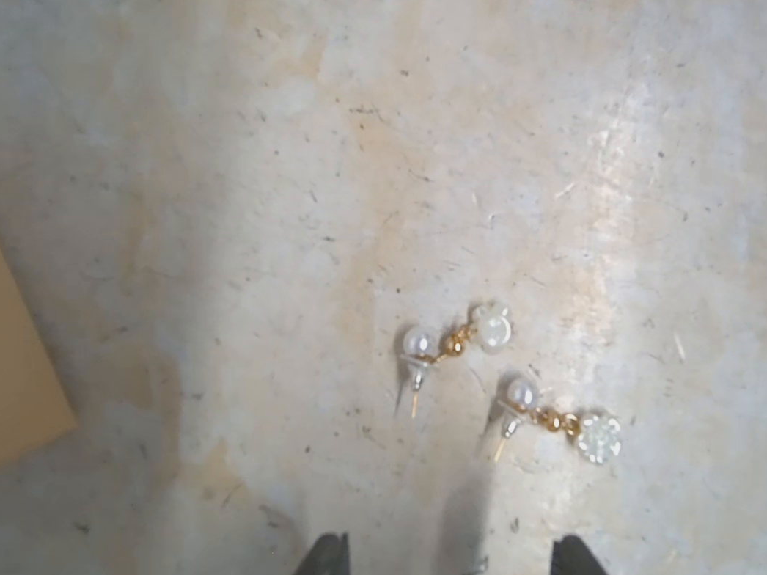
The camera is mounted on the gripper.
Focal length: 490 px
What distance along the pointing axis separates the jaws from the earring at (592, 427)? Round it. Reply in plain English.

Depth-wise, along the approach, the earring at (592, 427) lies in front of the fingers by 3 centimeters.

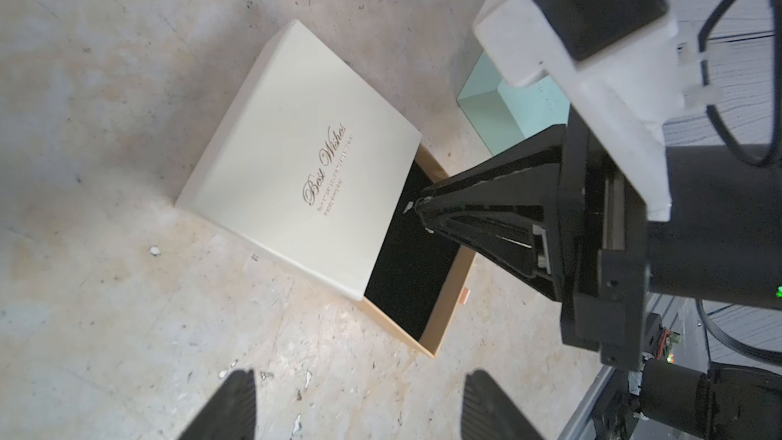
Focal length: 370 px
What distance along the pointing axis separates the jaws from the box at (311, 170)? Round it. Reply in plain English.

Depth-wise, along the approach, the box at (311, 170) lies in front of the fingers by 9 centimeters.

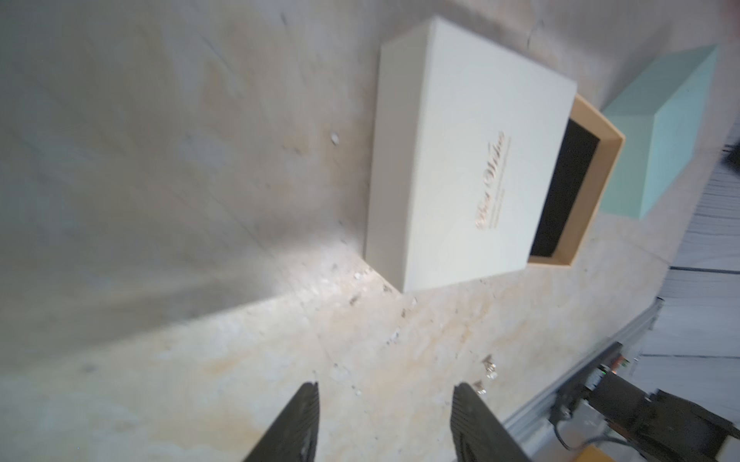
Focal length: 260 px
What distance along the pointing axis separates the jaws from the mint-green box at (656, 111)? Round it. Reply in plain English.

Depth-wise, along the approach, the mint-green box at (656, 111) lies in front of the fingers by 13 centimeters.

